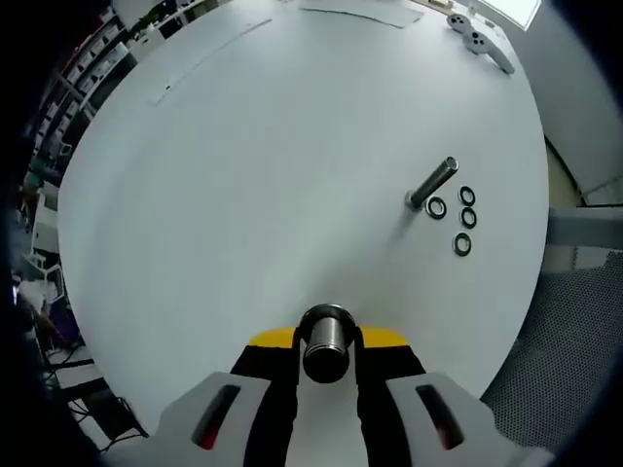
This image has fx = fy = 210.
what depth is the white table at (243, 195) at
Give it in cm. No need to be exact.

16 centimeters

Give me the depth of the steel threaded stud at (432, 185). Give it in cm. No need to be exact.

11 centimeters

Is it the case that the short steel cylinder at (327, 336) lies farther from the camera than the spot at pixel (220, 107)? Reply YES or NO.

NO

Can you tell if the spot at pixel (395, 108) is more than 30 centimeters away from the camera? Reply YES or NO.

NO

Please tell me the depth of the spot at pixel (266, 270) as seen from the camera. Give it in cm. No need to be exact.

15 centimeters

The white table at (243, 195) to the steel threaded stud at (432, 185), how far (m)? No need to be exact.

0.14 meters

